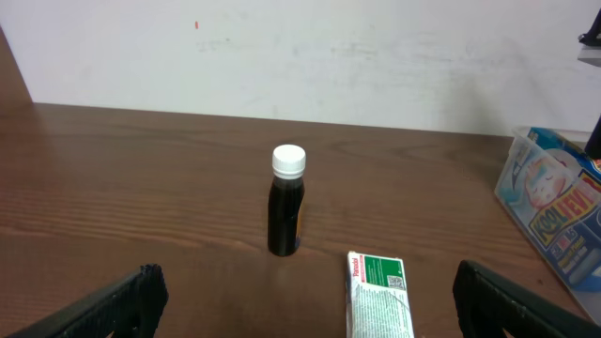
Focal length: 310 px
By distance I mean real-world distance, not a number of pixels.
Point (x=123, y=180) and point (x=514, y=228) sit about 51.7 cm from each other.
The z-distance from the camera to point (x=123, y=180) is 41.7 cm.
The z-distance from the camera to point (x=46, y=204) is 36.7 cm.
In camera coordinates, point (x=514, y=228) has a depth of 37.9 cm.
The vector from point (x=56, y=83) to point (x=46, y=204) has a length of 37.0 cm.
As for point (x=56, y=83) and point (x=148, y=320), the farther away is point (x=56, y=83).
